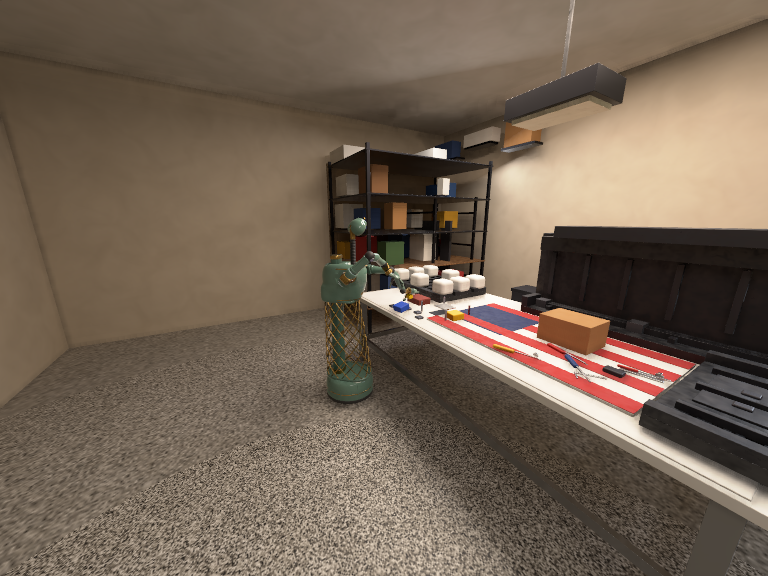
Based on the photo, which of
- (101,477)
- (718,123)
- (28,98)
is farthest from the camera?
(28,98)

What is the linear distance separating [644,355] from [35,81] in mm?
5557

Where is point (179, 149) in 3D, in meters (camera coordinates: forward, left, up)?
(3.412, 2.493, 1.688)

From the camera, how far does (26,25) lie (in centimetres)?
227.9

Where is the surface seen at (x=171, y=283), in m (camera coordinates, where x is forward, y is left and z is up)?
(3.645, 2.767, 0.059)

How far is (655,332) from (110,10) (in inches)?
172.72

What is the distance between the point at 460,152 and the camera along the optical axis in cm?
501.9

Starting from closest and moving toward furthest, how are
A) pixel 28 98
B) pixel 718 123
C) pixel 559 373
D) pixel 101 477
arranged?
1. pixel 559 373
2. pixel 101 477
3. pixel 718 123
4. pixel 28 98

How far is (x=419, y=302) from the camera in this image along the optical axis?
2.455 metres

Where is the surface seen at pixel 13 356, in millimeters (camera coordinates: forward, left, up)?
(2440, 3230, -597)

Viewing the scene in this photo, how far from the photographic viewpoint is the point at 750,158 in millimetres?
2349

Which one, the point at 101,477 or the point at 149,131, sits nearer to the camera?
the point at 101,477

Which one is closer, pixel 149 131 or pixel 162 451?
pixel 162 451

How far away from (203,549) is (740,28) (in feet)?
16.879

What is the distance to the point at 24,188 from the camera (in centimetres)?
286.3

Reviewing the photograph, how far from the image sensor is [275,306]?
437.4 cm

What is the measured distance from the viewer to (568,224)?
142.64 inches

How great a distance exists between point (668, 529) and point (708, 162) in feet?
9.976

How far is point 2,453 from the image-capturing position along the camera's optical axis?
180.4cm

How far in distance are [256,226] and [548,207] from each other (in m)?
4.079

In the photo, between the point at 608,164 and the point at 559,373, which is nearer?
the point at 559,373

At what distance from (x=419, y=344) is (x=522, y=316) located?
1.468 metres

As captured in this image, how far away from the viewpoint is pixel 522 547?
4.221ft
